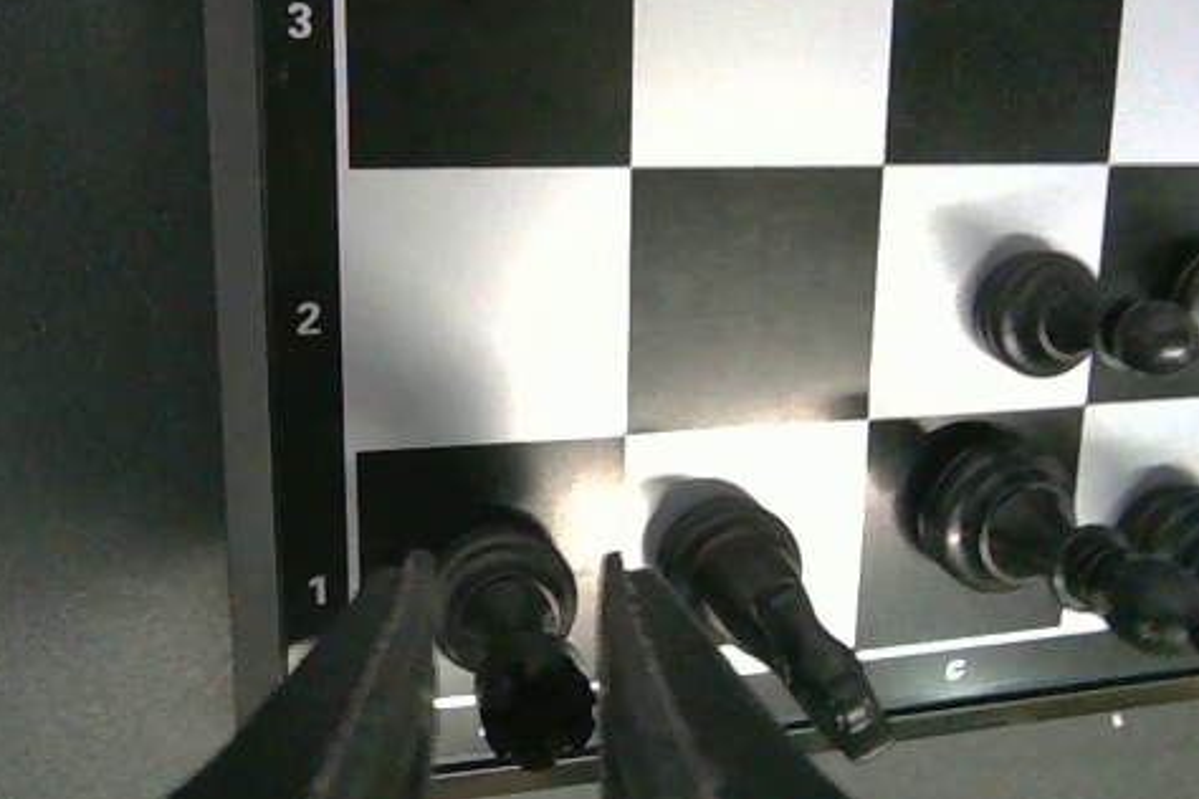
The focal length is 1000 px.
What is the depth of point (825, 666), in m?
0.095
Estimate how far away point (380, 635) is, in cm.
7.7
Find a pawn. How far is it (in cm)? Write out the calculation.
Location: (1043, 314)
Opposite edges: (975, 313), (1185, 313)
Size in pixels = 1185 − 975 = 210 px
Actual size ≈ 2.3 cm
Distance = focal length × actual size ÷ size in pixels = 1000 × 2.3 ÷ 210 = 11.0 cm
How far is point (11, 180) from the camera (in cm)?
11.4
